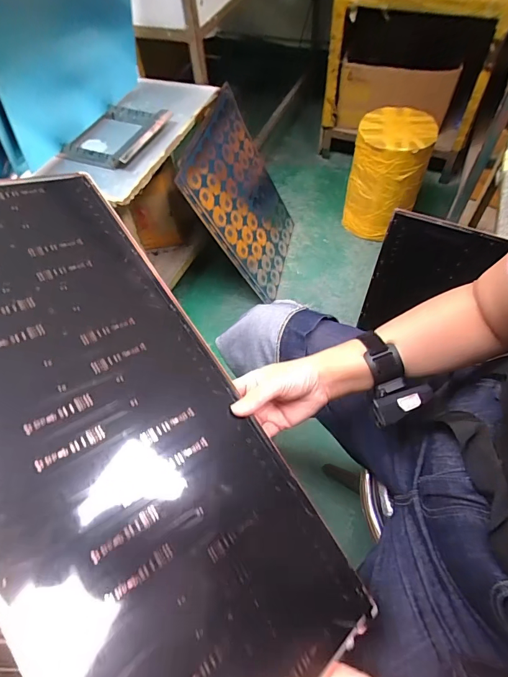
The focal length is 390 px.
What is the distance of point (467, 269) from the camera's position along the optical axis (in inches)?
24.29

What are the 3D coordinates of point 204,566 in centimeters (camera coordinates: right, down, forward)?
(-4.2, 19.0, 32.2)

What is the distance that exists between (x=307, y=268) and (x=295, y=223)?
215 millimetres

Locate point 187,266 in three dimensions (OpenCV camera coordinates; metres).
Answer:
(-0.198, -0.215, 1.147)

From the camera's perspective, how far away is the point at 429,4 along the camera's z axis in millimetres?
1267

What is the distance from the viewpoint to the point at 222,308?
119.5 centimetres

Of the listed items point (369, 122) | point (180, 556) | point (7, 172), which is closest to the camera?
point (180, 556)

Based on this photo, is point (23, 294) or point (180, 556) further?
point (23, 294)

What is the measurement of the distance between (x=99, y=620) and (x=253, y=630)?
0.123 meters

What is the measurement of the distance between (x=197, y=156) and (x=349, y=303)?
0.602 metres

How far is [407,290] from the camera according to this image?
27.33 inches

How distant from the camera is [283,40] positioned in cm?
183.7

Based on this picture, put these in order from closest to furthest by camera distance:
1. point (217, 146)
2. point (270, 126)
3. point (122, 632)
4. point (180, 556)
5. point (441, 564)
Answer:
point (122, 632), point (180, 556), point (441, 564), point (217, 146), point (270, 126)

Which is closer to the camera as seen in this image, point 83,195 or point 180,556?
point 180,556

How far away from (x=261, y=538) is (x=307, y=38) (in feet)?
7.150

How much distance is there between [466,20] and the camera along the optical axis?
4.378ft

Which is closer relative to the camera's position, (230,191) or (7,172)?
(7,172)

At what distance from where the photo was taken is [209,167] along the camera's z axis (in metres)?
0.958

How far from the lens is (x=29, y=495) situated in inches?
11.54

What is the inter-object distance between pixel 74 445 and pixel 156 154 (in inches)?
26.94

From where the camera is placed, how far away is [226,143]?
1032mm

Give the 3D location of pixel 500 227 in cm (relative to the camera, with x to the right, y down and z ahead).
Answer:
(41.7, -18.9, 65.4)

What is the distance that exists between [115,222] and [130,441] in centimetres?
25.4
